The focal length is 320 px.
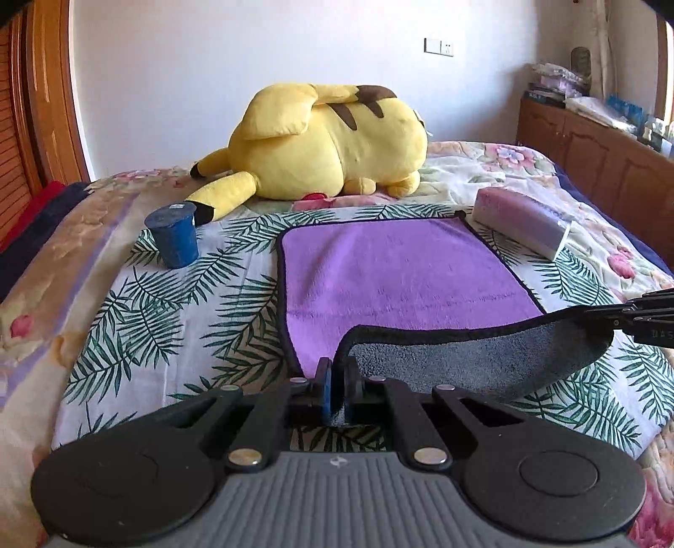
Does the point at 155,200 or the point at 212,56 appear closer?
the point at 155,200

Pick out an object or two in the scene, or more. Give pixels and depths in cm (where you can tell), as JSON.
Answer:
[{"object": "blue cup", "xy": [172, 239], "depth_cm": 32.2}, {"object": "purple towel", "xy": [405, 269], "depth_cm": 34.5}, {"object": "wooden cabinet", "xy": [598, 161]}, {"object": "grey underside", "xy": [477, 363], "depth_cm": 17.5}, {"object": "tissue pack", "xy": [522, 223], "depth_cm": 39.5}, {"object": "yellow plush toy", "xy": [329, 139], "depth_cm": 50.2}]

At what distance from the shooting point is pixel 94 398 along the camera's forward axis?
0.199 metres

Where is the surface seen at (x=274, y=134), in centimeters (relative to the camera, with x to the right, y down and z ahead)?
(-10.5, -24.9, 44.5)

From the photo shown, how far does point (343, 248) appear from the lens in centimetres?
37.5

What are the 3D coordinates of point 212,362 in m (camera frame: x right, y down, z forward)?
(-0.108, 0.059, 0.245)

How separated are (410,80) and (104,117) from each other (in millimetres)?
1582

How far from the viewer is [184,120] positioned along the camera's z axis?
1.222 metres

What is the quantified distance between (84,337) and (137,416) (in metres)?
0.159

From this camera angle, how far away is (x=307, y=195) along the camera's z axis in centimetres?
52.5

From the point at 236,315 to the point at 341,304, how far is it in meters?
0.101

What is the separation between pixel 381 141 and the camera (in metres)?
0.517

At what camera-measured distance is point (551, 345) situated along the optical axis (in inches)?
7.32

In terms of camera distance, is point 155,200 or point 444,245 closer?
point 444,245

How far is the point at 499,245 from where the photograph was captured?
409 millimetres

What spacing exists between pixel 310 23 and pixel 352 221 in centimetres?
128.1

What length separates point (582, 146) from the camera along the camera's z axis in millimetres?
1033

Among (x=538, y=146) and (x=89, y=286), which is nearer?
(x=89, y=286)
